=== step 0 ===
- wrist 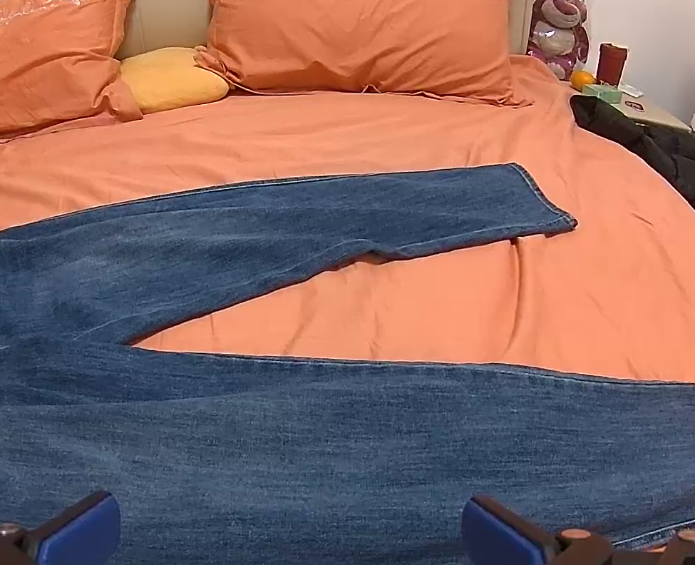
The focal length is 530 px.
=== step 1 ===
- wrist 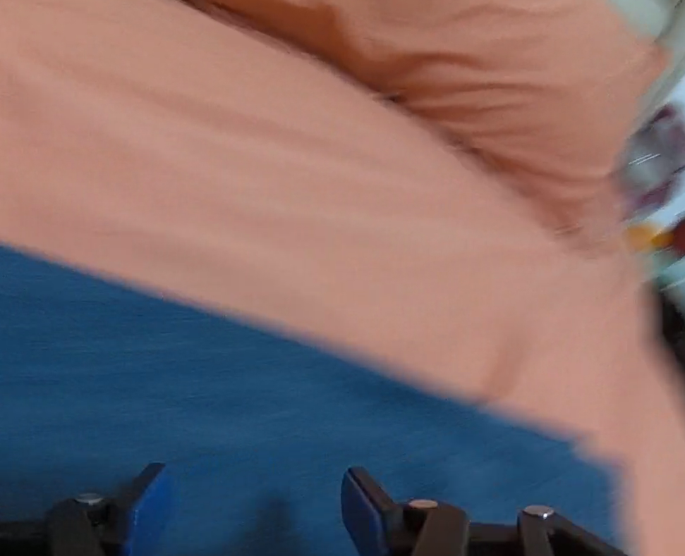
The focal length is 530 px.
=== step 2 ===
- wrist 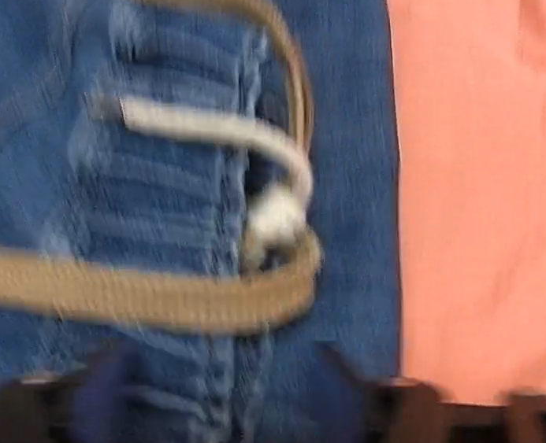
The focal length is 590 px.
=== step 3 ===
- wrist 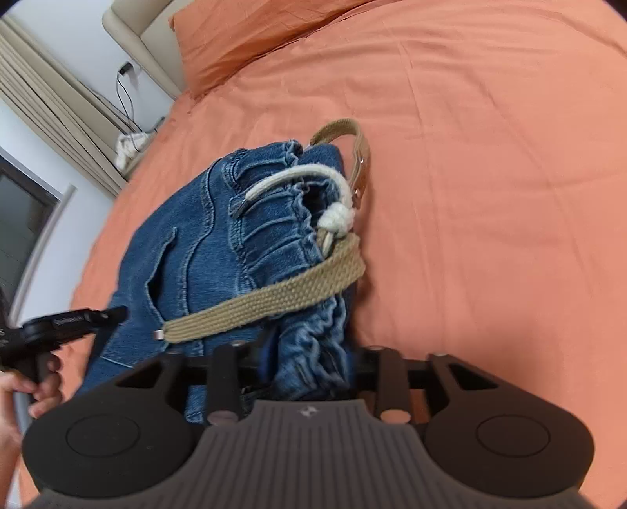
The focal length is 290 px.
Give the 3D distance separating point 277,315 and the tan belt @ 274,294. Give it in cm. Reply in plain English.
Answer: About 0.9 cm.
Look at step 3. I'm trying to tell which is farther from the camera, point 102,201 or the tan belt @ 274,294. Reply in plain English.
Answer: I think point 102,201.
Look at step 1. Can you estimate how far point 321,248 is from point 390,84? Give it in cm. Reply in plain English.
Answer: Best guess: 30.2 cm.
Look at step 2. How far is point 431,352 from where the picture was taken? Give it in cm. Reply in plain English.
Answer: About 22.4 cm.
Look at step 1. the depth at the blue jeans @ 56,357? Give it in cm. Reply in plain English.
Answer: Maybe 18.0 cm.
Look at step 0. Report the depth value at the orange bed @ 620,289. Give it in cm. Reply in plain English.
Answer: 61.2 cm.
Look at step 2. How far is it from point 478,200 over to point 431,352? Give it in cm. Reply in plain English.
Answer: About 7.1 cm.
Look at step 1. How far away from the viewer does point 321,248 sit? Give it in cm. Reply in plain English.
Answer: The depth is 31.0 cm.
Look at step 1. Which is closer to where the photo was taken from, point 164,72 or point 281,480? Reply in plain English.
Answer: That's point 281,480.
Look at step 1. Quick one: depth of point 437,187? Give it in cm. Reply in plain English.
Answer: Depth: 45.8 cm.
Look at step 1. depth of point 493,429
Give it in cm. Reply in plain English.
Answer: Depth: 29.6 cm.
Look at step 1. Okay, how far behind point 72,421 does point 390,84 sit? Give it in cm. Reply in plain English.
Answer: Estimated 36.6 cm.
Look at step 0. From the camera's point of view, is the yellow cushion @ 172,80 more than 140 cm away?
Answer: nope
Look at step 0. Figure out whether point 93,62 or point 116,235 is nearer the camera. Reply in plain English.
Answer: Point 116,235 is in front.
